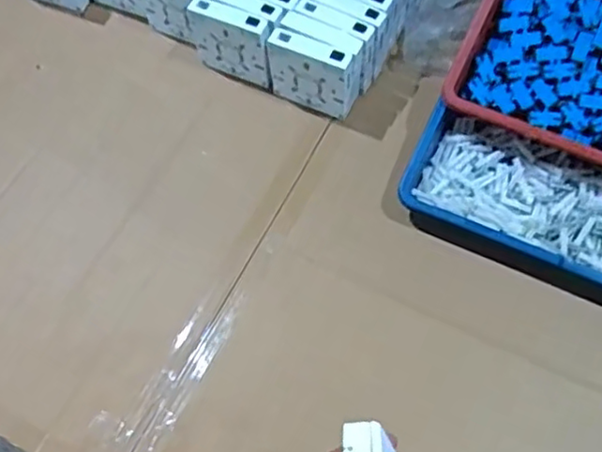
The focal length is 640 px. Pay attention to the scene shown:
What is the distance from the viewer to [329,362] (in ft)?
1.961

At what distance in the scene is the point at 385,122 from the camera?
675 millimetres

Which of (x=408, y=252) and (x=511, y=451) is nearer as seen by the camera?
(x=511, y=451)

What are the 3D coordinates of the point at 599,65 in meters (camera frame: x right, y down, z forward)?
(0.276, -0.149, 0.590)

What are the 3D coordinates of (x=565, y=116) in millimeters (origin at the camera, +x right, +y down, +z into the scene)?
(246, -101, 592)

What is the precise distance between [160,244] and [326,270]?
0.167 meters

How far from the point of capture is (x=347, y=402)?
589mm

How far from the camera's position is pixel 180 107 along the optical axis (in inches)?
28.10

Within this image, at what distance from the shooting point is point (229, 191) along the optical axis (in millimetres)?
655

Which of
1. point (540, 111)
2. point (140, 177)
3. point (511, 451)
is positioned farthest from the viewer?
point (140, 177)

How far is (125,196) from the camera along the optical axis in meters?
0.664

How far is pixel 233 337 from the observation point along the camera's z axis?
0.590 m

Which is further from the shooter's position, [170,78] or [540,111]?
[170,78]

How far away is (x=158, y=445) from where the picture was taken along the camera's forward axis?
543 mm

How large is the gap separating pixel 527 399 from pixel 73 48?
616mm

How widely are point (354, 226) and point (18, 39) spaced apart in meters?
0.461

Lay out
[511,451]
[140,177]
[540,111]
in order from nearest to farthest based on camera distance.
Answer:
[511,451] → [540,111] → [140,177]

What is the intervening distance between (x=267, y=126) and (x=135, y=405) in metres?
0.313

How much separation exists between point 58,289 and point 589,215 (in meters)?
0.507

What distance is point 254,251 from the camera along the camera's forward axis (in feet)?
2.032

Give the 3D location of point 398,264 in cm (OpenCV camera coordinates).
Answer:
(9.5, 3.8, 62.0)

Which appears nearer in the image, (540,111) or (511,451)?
(511,451)

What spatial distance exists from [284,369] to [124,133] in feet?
1.036
